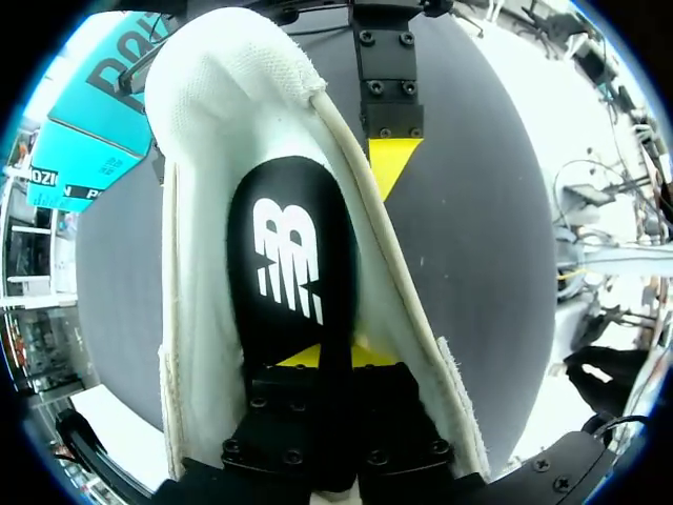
distance camera to the point at 156,189 ... 0.155 m
farther from camera (the point at 515,233 vs the point at 287,388) ... The point at 515,233
proximity winner the point at 251,175 vs the point at 181,201 ... The point at 181,201
larger camera distance the point at 177,263 or the point at 472,141 ... The point at 472,141
